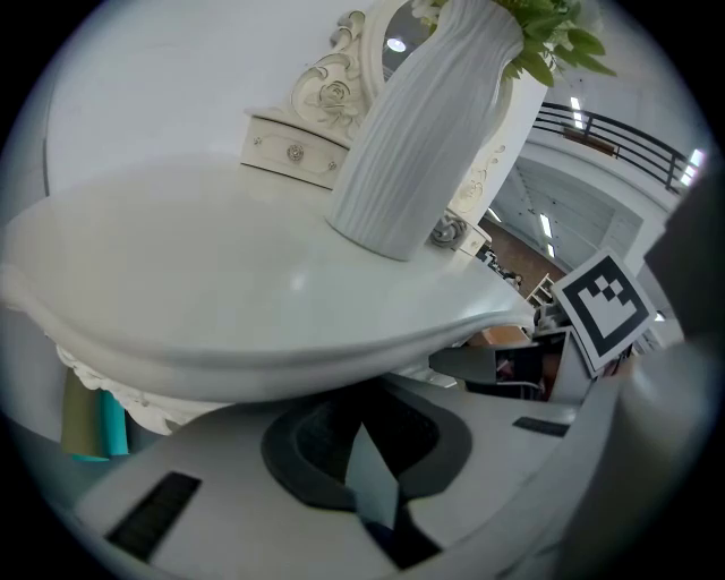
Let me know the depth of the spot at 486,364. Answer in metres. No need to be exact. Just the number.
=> 0.11
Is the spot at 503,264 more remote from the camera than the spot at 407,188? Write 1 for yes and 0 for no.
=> 1
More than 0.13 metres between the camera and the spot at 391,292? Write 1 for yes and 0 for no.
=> 0
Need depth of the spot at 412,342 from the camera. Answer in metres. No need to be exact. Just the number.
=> 0.07
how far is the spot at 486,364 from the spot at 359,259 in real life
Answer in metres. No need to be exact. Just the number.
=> 0.12
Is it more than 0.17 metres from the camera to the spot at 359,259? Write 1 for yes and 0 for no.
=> 0
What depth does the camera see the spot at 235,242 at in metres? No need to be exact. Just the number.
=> 0.07
